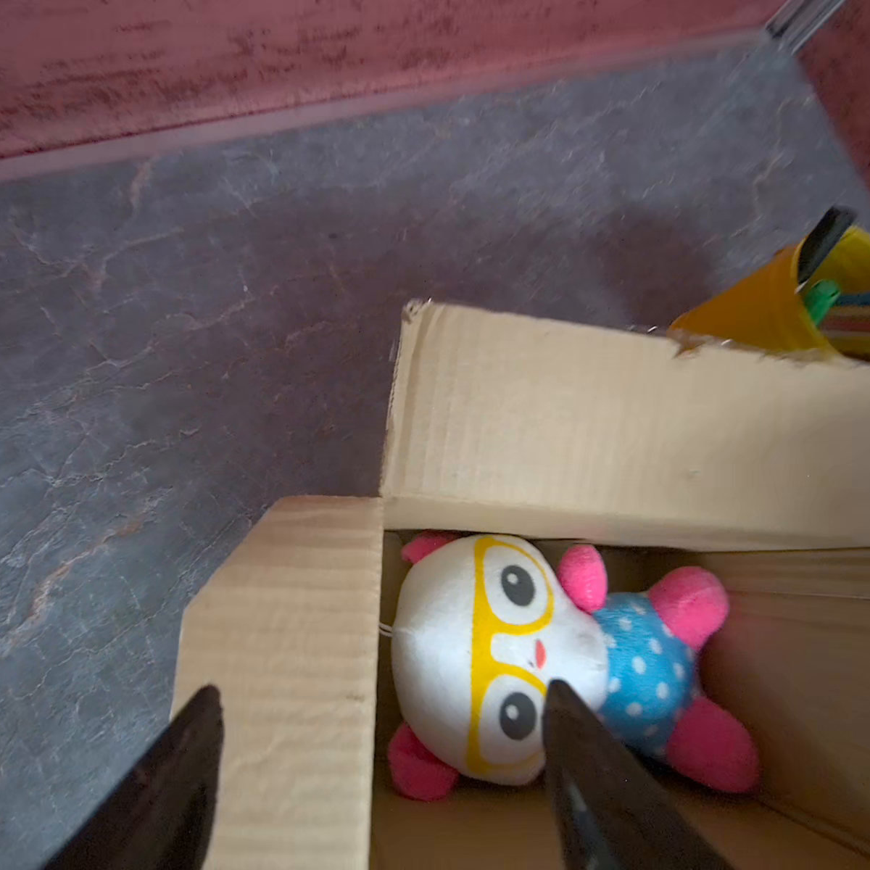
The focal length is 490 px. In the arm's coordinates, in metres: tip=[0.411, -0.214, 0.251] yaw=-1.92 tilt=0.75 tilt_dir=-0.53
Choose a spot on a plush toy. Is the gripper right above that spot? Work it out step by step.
Plush toy: pixel (501, 626)
Where the gripper would land: (342, 660)
Gap right in the image ≈ 0.089 m
Gap up in the image ≈ 0.001 m
Image right, in the arm's axes = (cos(yaw), sin(yaw)) = (cos(-1.92), sin(-1.92)) = (-0.342, -0.940)
Image up, in the arm's axes = (-sin(yaw), cos(yaw)) = (0.940, -0.342)
Move = gap right × image right + gap up × image up = 0.089 × (-0.342, -0.940) + 0.001 × (0.940, -0.342) = (-0.029, -0.084) m
Goal = tip + move = (0.411, -0.214) + (-0.029, -0.084) = (0.382, -0.298) m
Length of the move = √((-0.029)² + (-0.084)²) = 0.089 m
Lined up (within 0.02 m)? 0.089 ≥ 0.02, so no
